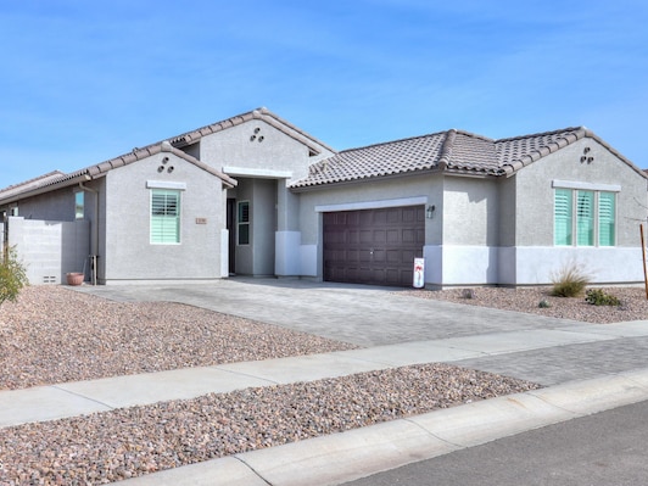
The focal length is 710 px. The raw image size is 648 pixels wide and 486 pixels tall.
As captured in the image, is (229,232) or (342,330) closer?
(342,330)

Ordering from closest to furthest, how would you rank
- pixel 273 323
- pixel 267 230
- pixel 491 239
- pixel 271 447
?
pixel 271 447 < pixel 273 323 < pixel 491 239 < pixel 267 230

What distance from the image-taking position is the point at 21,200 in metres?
27.7

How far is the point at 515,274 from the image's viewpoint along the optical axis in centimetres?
2008

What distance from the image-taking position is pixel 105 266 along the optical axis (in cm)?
1959

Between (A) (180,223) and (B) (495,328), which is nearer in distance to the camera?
(B) (495,328)

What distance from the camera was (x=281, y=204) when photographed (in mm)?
24198

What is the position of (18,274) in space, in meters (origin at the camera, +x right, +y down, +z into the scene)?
(-4.20, 0.44, 9.69)

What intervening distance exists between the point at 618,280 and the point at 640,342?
11248mm

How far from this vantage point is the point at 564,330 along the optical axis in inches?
528

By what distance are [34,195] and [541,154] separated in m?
17.7

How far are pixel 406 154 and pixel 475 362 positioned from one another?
44.9ft

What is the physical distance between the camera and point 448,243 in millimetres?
19405

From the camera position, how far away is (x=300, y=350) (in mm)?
10511

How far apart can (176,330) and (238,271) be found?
13927 millimetres

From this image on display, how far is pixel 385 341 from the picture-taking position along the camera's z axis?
11.6m

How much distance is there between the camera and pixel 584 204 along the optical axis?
71.6ft

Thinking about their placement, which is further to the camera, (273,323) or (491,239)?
(491,239)

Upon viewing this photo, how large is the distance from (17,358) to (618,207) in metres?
19.1

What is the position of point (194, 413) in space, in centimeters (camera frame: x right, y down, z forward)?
(-120, 157, 652)

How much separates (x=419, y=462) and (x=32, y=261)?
16377 mm

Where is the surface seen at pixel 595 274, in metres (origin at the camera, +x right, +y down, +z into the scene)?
(8.28, 0.97, 21.83)

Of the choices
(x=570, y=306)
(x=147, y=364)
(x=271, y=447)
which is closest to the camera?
(x=271, y=447)
